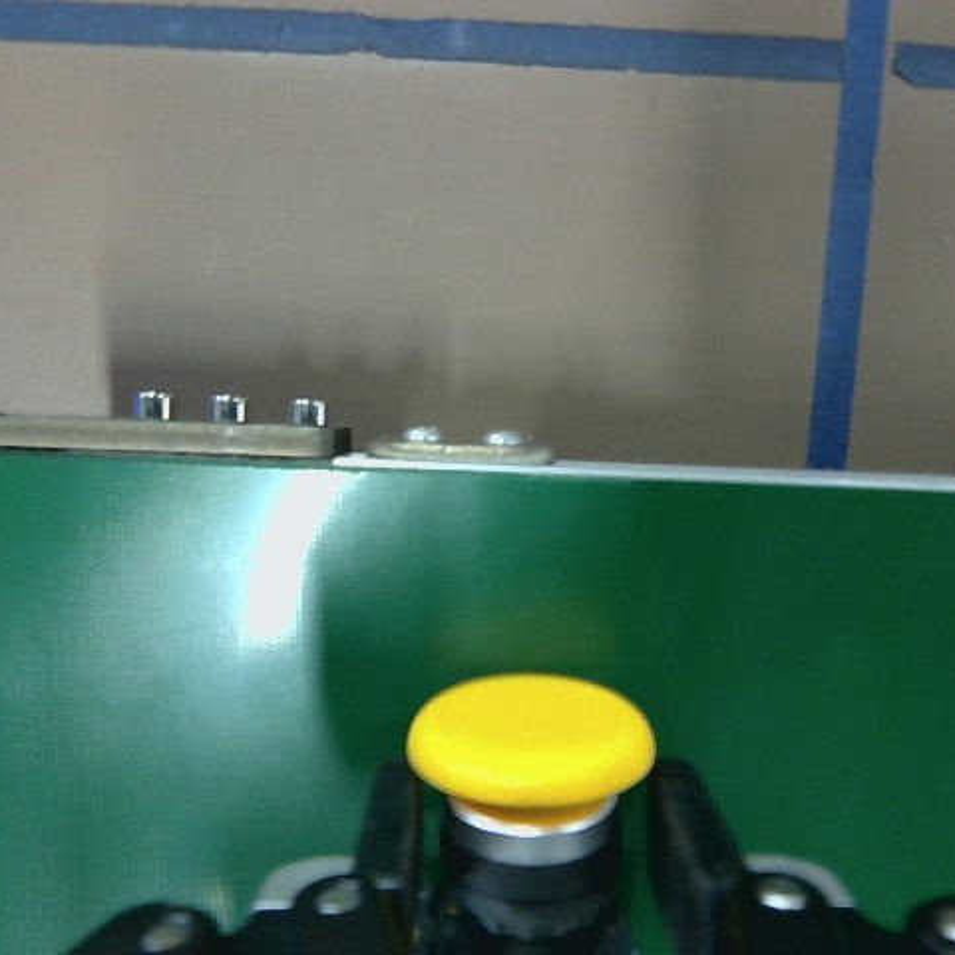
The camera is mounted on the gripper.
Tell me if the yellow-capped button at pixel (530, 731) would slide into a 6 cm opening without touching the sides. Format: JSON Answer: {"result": true}
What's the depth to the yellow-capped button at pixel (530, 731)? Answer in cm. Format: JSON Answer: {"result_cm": 14.9}
